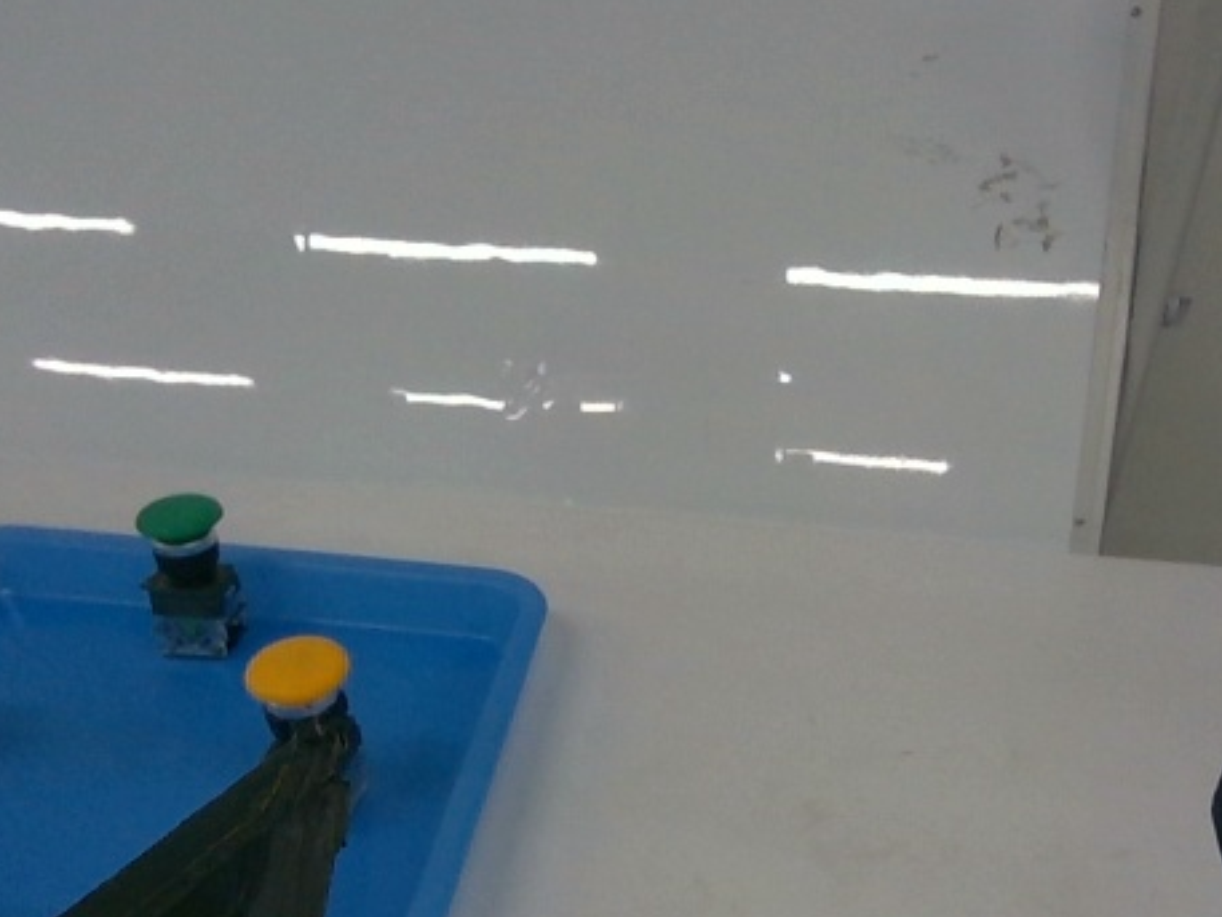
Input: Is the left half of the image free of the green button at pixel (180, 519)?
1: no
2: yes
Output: 1
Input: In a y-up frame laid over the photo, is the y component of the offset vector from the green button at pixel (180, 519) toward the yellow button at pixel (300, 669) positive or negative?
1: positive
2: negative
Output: 2
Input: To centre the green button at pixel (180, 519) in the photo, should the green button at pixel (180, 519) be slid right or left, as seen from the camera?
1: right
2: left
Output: 1
